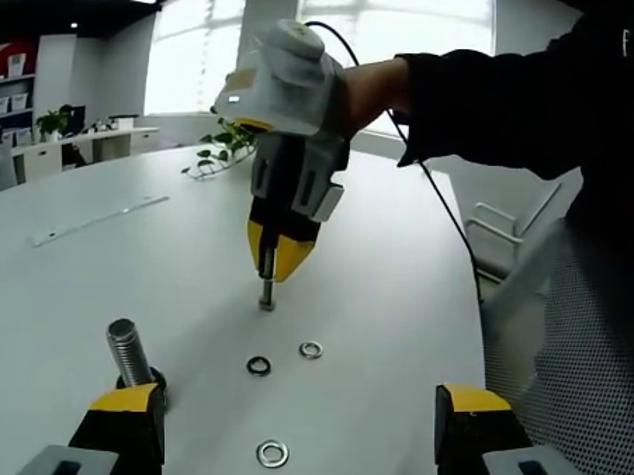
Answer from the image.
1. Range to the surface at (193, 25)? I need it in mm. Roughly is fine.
2888 mm
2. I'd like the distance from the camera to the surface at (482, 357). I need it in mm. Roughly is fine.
250 mm
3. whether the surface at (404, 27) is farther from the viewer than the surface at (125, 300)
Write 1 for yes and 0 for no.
1
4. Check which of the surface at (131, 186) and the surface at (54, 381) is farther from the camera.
The surface at (131, 186)
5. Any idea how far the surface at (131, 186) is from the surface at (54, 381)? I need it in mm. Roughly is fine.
583 mm
